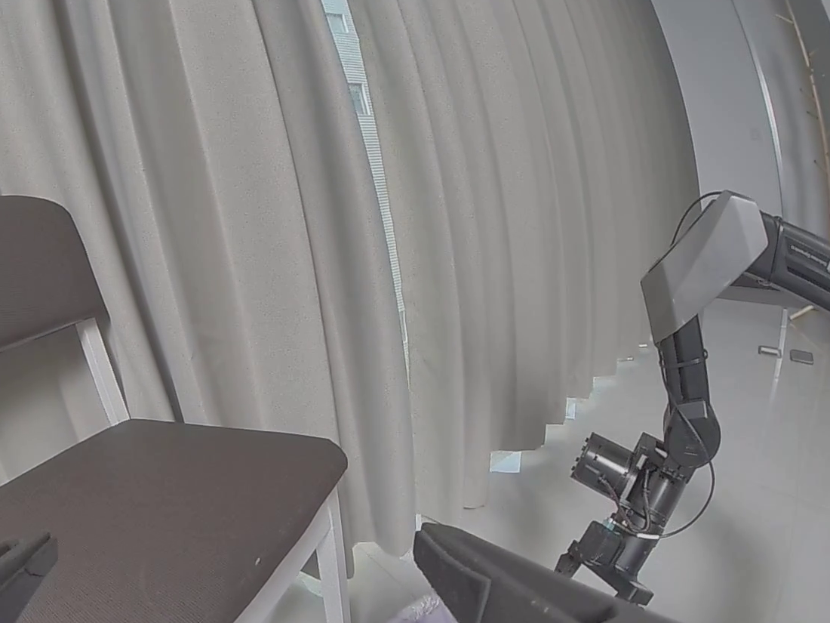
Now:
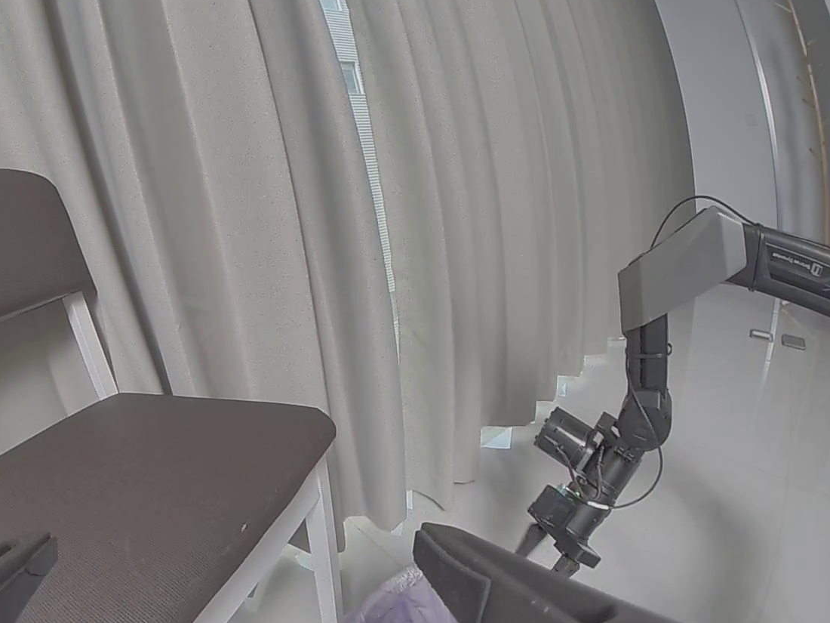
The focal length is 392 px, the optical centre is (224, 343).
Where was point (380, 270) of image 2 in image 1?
[391, 298]
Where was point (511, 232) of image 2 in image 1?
[520, 255]
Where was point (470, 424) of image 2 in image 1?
[479, 449]
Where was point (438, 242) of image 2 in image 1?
[448, 268]
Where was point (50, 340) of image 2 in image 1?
[63, 365]
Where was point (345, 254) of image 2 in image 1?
[356, 281]
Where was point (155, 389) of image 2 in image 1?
[167, 416]
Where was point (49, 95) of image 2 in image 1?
[64, 124]
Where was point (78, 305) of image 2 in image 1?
[91, 331]
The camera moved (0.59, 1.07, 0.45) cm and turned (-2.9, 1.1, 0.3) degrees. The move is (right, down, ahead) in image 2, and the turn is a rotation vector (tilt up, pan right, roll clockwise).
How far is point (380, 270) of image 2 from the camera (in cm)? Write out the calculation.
Match in image 1: (391, 298)
Lens distortion: too large to triangulate
Depth by eye: about 57.8 cm
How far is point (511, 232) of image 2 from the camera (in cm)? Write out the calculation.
Match in image 1: (520, 255)
Lens distortion: too large to triangulate
Depth by eye: about 76.0 cm
